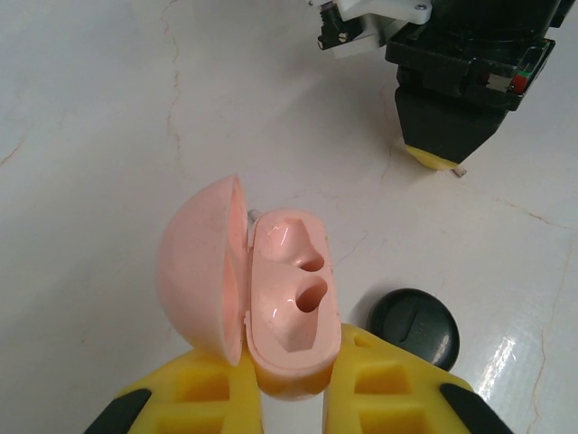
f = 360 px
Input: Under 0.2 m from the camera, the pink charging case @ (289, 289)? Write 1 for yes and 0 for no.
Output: 1
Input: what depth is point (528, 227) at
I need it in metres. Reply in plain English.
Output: Point (528, 227) sits 0.239 m from the camera.
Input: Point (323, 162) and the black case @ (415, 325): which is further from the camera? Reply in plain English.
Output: Given point (323, 162) and the black case @ (415, 325), the farther one from the lens is point (323, 162).
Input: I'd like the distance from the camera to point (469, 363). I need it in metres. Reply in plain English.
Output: The camera depth at point (469, 363) is 0.197 m.
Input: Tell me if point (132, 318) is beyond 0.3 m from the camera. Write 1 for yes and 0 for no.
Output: 0
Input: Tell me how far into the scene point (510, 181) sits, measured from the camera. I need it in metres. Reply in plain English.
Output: The range from the camera to point (510, 181) is 0.256 m.
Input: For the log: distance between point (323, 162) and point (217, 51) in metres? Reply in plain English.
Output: Between point (323, 162) and point (217, 51), the distance is 0.141 m.
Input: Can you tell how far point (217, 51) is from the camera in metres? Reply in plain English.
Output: Looking through the camera, point (217, 51) is about 0.301 m away.
